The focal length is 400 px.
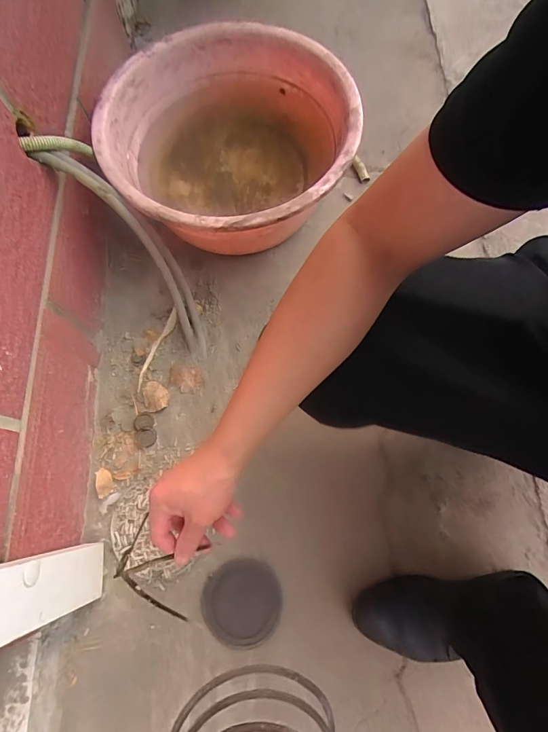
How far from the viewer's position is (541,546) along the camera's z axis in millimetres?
636

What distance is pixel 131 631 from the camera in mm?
614

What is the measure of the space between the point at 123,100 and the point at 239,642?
3.070 ft

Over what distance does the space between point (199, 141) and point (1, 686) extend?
0.951 meters

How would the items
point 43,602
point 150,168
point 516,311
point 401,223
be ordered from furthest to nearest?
point 150,168, point 43,602, point 516,311, point 401,223

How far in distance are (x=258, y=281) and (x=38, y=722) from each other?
30.02 inches

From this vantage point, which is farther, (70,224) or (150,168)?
(150,168)

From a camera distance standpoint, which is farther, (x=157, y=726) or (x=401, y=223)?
(x=157, y=726)

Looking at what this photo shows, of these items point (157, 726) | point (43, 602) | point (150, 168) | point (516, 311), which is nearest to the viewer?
point (516, 311)

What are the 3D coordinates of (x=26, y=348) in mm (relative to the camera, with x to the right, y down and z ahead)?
(-336, -24, 537)

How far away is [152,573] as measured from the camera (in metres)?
0.627

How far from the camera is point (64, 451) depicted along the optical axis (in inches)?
24.20

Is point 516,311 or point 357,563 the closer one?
point 516,311

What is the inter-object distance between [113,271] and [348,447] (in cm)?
57.0

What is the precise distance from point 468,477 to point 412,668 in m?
0.295

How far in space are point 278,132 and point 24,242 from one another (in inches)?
21.87

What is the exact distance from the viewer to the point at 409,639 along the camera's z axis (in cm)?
54.9

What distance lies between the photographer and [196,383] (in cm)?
72.8

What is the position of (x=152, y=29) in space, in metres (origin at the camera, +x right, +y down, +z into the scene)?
(-0.310, -0.856, 1.006)

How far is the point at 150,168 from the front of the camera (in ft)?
2.614

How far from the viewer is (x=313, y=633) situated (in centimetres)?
61.3

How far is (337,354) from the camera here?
0.393 m

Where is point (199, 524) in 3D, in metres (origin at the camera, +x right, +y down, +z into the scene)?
(-0.075, 0.159, 0.396)
